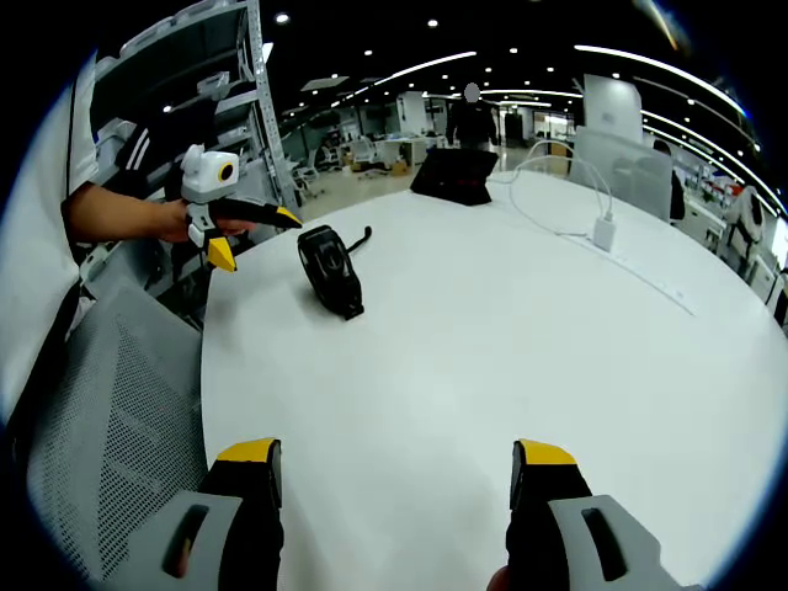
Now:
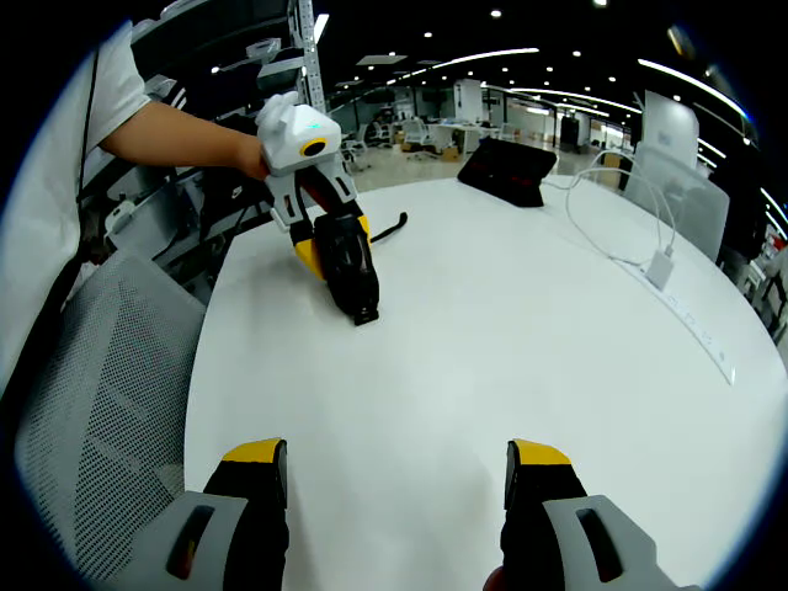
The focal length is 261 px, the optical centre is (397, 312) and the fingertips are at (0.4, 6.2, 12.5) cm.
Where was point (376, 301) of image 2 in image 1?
[360, 298]
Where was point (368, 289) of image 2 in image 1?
[352, 288]
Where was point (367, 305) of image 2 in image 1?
[353, 302]
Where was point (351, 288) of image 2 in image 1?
[338, 289]
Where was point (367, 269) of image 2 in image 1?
[348, 272]
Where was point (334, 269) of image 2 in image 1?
[321, 273]
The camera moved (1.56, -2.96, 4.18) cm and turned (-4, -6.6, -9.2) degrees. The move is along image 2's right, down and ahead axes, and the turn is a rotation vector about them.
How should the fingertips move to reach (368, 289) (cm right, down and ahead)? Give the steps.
Match in image 1: (352, 288)
Lens distortion: small
Without the rotation = (352, 288) rotated by (4, 6.6, 9.2) degrees = (388, 265)
Shift in y = 265 − 289 = -24 px
Pixels from centre = 265 − 312 = -47 px
Depth = (focal length × move down − pixels from centre × move ahead) / shift = (261 × (-2.96) − (-47) × 4.18) / (-24) = (-772.56 − (-196.46)) / (-24) = -576.1 / (-24) = 24.0 cm
Right of the camera = (x − centre x) × depth / focal length = (368 − 397) × 24.0 / 261 = -2.7 cm
Down from the camera = (y − centre y) × depth / focal length = (289 − 312) × 24.0 / 261 = -2.1 cm
From the fingertips = (right, down, depth) − fingertips = (-2.7, -2.1, 24.0) − (0.4, 6.2, 12.5) = (-3.1, -8.3, 11.5) cm
Would the fingertips close on that exact spot? no
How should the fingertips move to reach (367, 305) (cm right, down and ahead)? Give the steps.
Match in image 1: (353, 302)
Lens distortion: small
Without the rotation = (353, 302) rotated by (4, 6.6, 9.2) degrees = (387, 279)
Shift in y = 279 − 305 = -26 px
Pixels from centre = 279 − 312 = -33 px
Depth = (focal length × move down − pixels from centre × move ahead) / shift = (261 × (-2.96) − (-33) × 4.18) / (-26) = (-772.56 − (-137.94)) / (-26) = -634.62 / (-26) = 24.4 cm
Right of the camera = (x − centre x) × depth / focal length = (367 − 397) × 24.4 / 261 = -2.8 cm
Down from the camera = (y − centre y) × depth / focal length = (305 − 312) × 24.4 / 261 = -0.7 cm
From the fingertips = (right, down, depth) − fingertips = (-2.8, -0.7, 24.4) − (0.4, 6.2, 12.5) = (-3.2, -6.9, 11.9) cm
Would the fingertips close on that exact spot? no
